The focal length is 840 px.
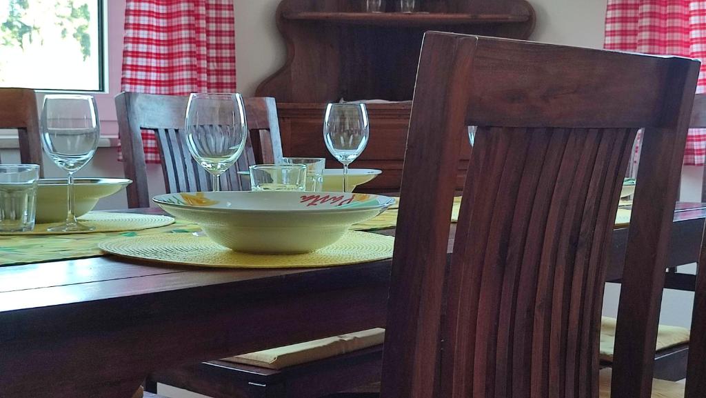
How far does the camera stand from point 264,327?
2.40 feet

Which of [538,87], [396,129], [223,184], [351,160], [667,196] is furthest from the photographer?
[396,129]

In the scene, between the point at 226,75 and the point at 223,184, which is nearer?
the point at 223,184

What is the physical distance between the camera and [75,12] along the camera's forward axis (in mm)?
2711

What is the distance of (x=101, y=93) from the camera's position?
276cm

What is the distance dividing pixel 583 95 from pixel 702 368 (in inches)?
14.9

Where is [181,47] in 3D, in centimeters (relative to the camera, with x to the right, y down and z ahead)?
(-56, -50, 275)

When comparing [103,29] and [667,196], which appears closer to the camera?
[667,196]

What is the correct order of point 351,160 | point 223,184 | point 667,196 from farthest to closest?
point 223,184 > point 351,160 > point 667,196

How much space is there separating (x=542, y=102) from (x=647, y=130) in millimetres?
201

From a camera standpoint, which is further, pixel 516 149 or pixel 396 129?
pixel 396 129

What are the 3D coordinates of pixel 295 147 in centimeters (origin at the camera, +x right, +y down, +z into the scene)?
(-18, -16, 263)

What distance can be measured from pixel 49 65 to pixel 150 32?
1.13ft

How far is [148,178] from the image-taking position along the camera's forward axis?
2.79 meters

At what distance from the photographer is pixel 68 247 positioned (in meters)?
0.92

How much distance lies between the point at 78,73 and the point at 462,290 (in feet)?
7.88

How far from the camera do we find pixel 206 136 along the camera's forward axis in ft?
3.49

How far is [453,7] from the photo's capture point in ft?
10.1

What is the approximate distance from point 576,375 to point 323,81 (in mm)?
2399

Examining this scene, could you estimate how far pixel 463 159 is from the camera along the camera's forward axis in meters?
2.50

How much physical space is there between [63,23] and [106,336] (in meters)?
2.30

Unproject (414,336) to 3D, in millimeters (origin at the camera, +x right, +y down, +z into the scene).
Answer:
(40, 90, 549)

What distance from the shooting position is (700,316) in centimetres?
87
